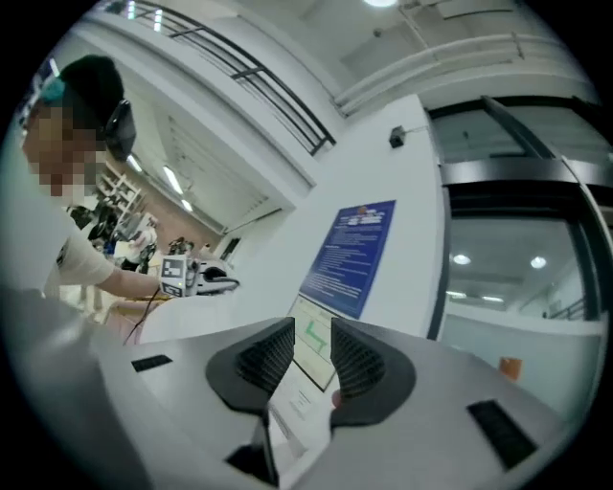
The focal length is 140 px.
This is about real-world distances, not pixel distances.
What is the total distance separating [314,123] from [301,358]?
94.44 inches

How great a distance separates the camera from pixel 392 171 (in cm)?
62.2

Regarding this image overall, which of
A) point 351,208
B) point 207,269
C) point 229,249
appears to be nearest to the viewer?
point 207,269

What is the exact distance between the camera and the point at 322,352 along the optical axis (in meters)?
0.37

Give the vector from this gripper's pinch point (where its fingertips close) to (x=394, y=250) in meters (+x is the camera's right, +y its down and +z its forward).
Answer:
(0.263, -0.041, 0.303)

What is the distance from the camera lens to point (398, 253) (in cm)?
39.4

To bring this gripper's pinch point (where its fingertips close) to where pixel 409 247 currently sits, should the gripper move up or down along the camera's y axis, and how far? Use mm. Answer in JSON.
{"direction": "up", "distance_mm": 50}

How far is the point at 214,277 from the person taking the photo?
36.4 cm

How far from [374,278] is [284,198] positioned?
1.06 meters

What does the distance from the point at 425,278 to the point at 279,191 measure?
1.17 m

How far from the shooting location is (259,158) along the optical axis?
104.4 centimetres

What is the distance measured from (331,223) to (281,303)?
0.46 m

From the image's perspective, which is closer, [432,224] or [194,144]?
[432,224]

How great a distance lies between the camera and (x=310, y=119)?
160.5cm

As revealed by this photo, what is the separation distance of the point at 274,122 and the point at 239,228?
9.254ft

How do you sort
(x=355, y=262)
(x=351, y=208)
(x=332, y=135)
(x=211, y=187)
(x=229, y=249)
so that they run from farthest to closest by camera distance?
(x=229, y=249) > (x=211, y=187) > (x=332, y=135) > (x=351, y=208) > (x=355, y=262)

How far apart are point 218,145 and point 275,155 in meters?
0.48

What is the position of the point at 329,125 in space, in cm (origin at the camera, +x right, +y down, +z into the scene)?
(29.7, -194.2, 193.7)

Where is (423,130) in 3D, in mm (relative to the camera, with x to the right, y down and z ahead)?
(705, -721, 619)

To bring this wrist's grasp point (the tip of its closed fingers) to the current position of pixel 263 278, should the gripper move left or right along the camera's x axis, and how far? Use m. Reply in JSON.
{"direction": "left", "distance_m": 0.294}

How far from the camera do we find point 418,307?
11.13 inches

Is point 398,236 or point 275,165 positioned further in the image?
point 275,165

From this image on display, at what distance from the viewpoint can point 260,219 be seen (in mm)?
2121

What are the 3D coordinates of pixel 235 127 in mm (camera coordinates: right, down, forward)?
(-604, -952, 896)

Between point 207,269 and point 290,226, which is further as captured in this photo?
point 290,226

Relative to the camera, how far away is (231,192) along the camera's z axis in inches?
91.47

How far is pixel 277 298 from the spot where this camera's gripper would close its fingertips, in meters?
0.62
